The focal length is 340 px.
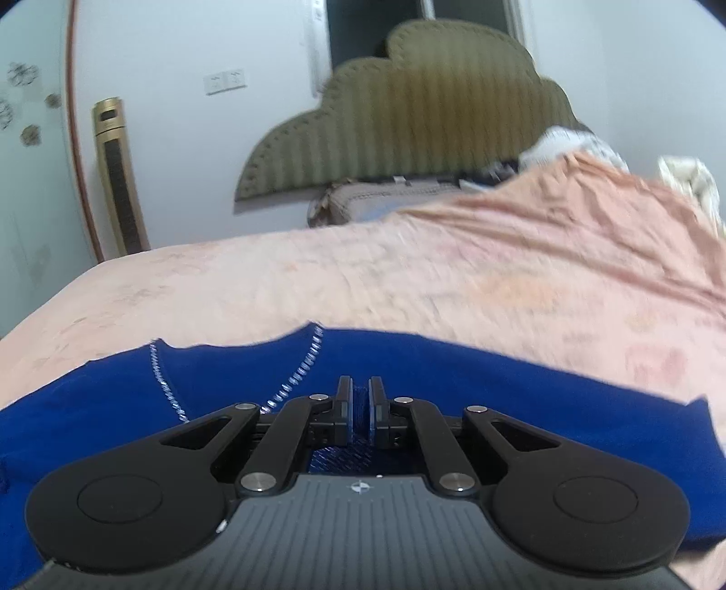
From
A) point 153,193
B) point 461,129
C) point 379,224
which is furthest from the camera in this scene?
point 461,129

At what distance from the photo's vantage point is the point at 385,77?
1212 millimetres

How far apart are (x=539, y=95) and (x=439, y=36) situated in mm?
650

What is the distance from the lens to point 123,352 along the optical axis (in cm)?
30.7

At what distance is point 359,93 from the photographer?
1229 millimetres

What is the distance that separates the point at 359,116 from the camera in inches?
50.25

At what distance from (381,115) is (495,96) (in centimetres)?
61.2

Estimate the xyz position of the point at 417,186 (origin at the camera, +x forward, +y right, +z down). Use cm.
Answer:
(128.5, 23.7, -47.1)

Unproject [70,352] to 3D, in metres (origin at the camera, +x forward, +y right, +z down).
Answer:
(0.315, -0.372, 0.063)

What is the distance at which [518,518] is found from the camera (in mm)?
44

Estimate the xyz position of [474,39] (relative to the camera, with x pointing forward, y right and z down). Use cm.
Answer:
(118.4, 56.0, -127.1)

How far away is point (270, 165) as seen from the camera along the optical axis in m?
1.30

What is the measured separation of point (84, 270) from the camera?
114.0 cm

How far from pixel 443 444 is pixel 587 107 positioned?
233.8 cm

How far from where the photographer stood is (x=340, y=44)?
3.932 feet

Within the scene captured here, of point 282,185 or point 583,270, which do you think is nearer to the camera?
point 583,270

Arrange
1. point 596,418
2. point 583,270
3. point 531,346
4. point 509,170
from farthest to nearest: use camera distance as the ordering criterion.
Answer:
point 509,170 > point 583,270 > point 531,346 > point 596,418

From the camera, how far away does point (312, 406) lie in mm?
95

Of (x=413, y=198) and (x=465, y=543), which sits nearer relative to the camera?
(x=465, y=543)

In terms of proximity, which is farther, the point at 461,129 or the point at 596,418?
the point at 461,129

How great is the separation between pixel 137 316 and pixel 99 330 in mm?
64

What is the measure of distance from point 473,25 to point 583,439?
179.0cm

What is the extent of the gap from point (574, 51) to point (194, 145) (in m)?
2.17
